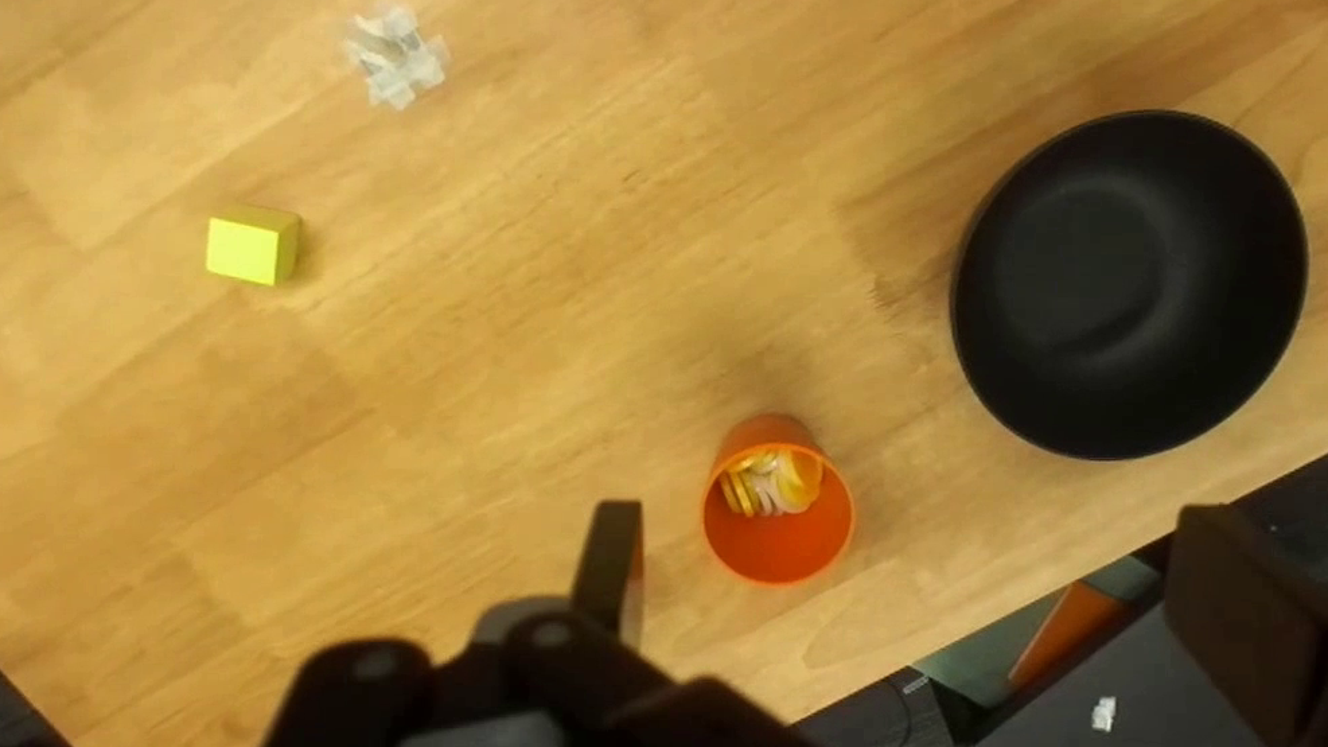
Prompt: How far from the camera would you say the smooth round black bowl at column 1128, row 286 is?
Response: 541 mm

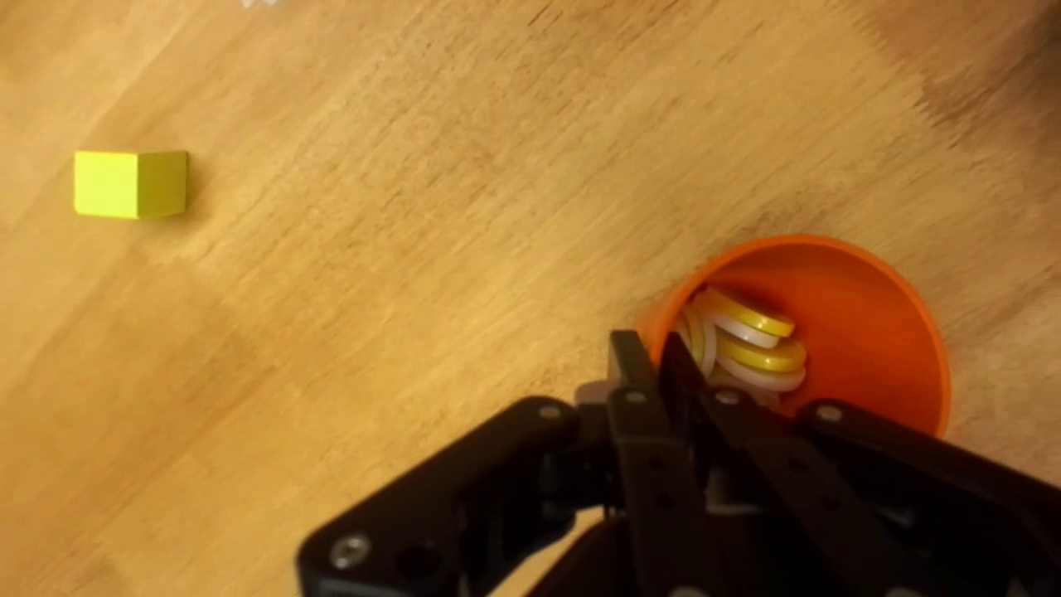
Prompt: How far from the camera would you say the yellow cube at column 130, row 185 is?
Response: 265 mm

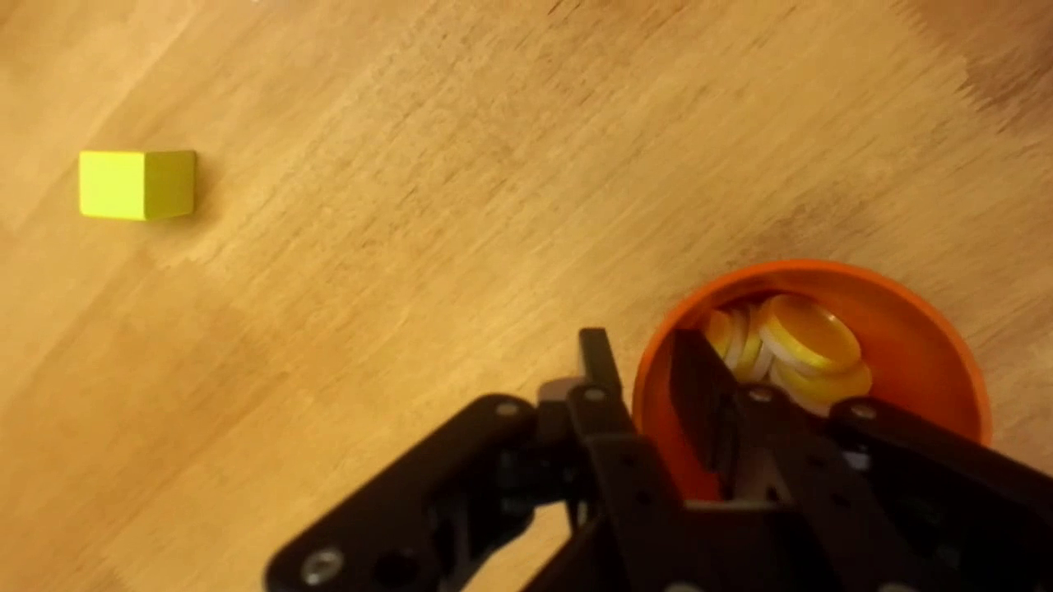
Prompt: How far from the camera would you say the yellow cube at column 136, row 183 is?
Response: 254 mm

